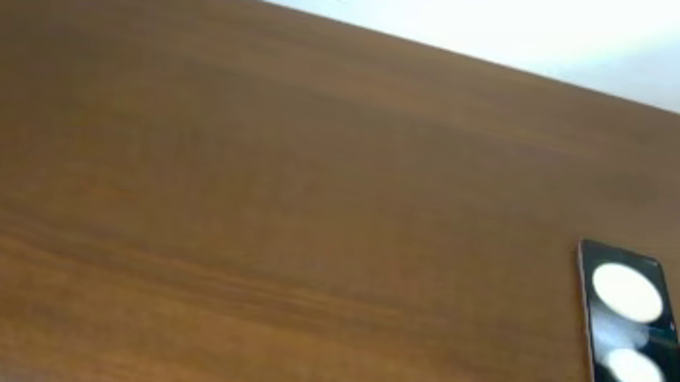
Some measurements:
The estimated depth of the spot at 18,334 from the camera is 36 cm.
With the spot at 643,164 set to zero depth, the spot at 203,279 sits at -23 cm.
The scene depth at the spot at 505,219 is 53 cm.
